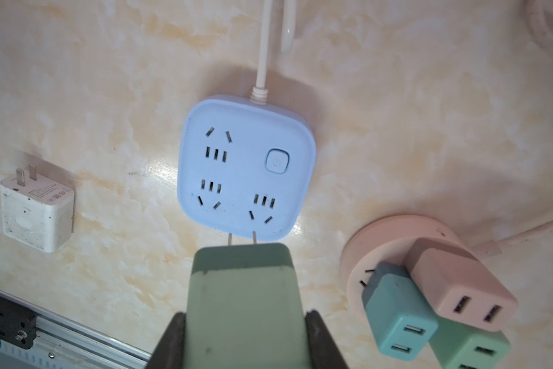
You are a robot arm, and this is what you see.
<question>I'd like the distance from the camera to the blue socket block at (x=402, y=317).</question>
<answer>17cm.</answer>
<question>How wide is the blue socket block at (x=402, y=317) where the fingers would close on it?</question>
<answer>4cm.</answer>
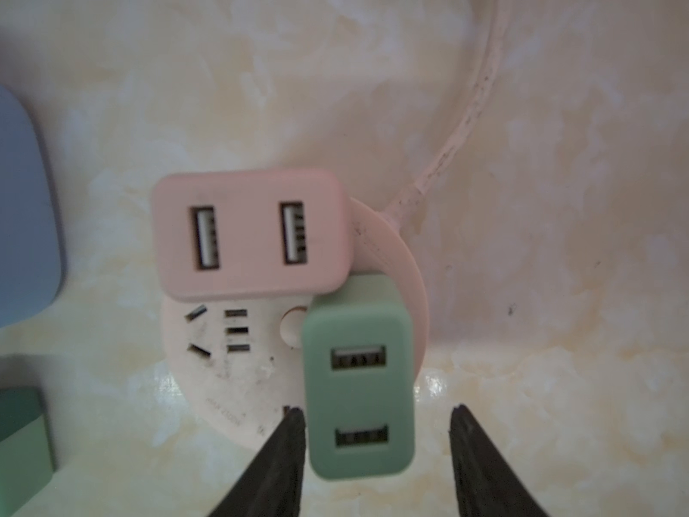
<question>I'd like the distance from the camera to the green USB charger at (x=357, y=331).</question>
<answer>6cm.</answer>
